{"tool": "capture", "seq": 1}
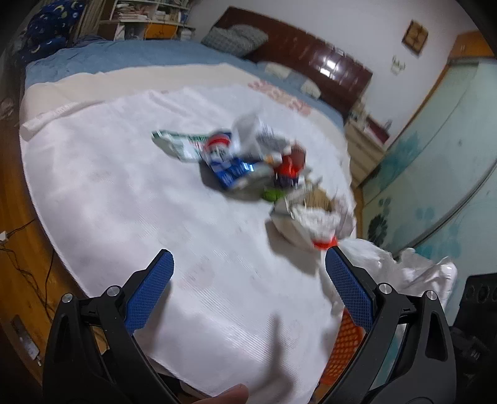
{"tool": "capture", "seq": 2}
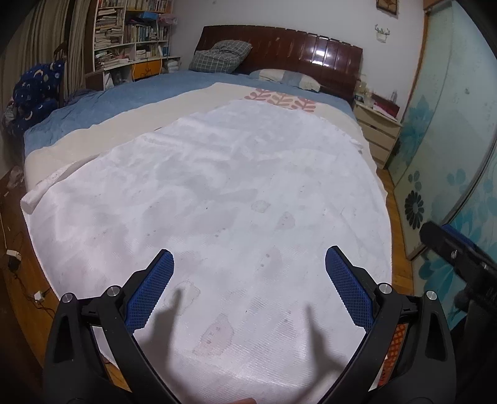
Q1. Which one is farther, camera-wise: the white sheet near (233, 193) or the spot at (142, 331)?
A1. white sheet near (233, 193)

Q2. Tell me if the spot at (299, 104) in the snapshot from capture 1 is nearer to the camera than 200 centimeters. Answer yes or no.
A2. Yes

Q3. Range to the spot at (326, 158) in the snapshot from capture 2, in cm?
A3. 37.6

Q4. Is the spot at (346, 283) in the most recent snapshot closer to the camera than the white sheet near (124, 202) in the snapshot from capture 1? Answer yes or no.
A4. Yes

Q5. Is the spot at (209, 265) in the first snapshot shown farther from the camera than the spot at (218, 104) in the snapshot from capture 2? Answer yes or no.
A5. No

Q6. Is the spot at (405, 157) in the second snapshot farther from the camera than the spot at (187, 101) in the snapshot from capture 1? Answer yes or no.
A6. Yes

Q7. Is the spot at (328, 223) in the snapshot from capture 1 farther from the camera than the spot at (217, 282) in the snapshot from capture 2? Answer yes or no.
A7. Yes

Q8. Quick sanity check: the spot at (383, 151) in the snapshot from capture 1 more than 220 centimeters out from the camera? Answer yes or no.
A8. No

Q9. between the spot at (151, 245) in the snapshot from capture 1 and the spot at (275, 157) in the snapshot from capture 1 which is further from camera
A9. spot at (275, 157) in the snapshot from capture 1

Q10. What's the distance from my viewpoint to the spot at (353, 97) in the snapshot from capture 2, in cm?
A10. 145.9

